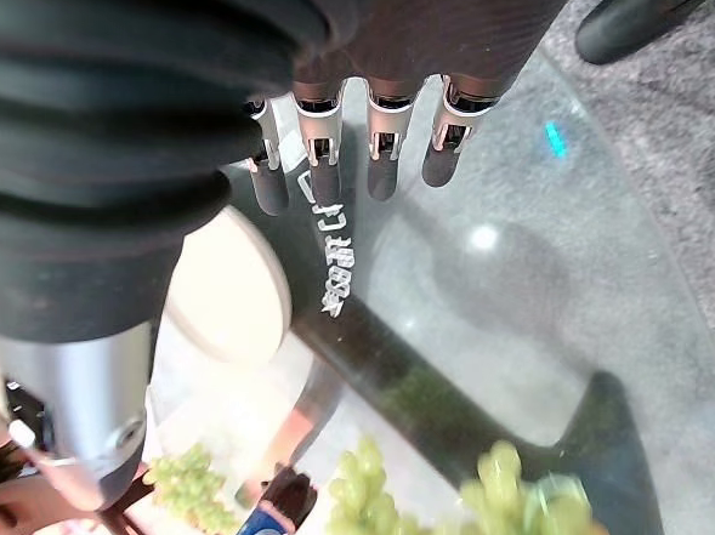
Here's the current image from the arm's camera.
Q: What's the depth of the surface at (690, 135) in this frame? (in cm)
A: About 50.4 cm from the camera.
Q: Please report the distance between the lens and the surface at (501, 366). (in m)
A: Its depth is about 0.299 m.
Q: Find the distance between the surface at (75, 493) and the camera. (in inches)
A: I'd say 2.7 in.
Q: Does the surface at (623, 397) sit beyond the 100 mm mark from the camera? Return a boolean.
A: True
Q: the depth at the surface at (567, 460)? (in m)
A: About 0.304 m from the camera.
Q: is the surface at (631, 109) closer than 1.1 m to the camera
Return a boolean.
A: True
